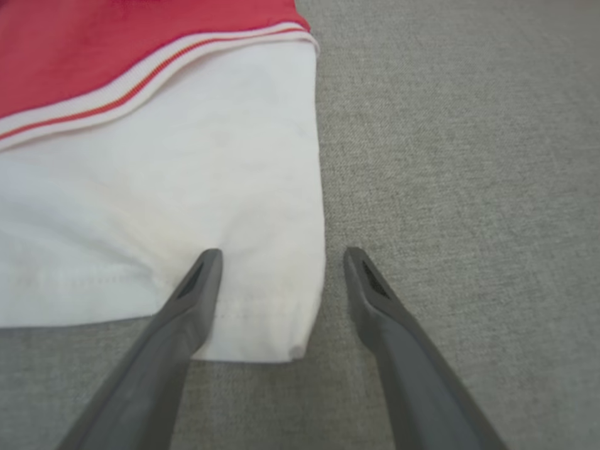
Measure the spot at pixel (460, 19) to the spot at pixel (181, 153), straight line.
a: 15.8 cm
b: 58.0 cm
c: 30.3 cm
a: 15.8 cm
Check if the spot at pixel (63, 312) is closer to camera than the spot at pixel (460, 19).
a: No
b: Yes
b: Yes
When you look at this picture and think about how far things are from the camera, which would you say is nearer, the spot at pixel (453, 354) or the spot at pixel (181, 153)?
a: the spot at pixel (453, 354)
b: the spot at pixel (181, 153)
a: the spot at pixel (453, 354)
